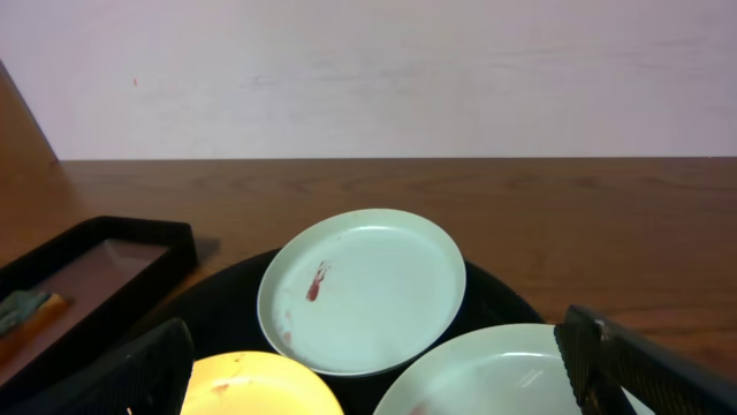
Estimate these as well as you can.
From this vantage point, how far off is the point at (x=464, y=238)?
42.3 cm.
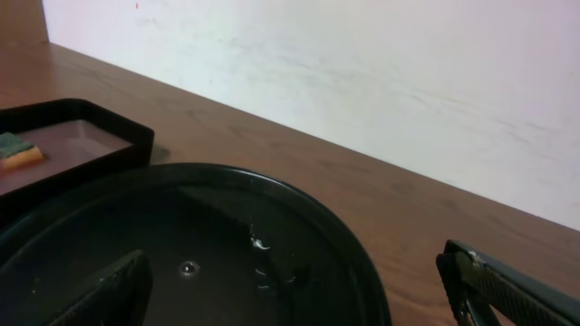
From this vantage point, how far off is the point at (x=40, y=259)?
26.0 cm.
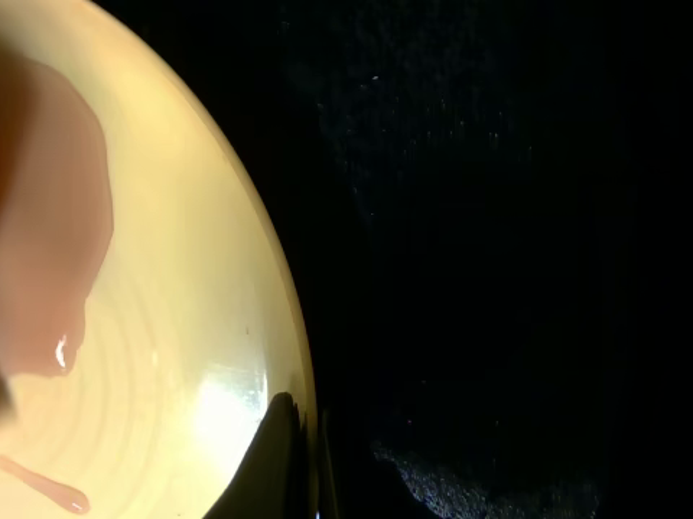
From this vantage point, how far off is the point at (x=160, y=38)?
10.0 cm.
